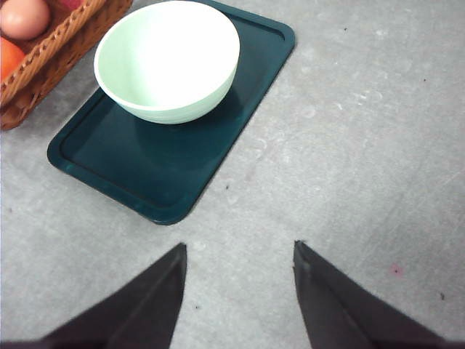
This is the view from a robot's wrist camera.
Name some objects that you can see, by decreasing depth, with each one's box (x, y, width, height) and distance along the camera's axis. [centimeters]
1. brown egg: [0, 0, 50, 40]; 36.3 cm
2. light green bowl: [94, 1, 146, 123]; 35.6 cm
3. brown wicker basket: [0, 0, 132, 129]; 32.7 cm
4. orange fruit: [0, 37, 25, 44]; 32.1 cm
5. dark green tray: [47, 1, 247, 224]; 31.3 cm

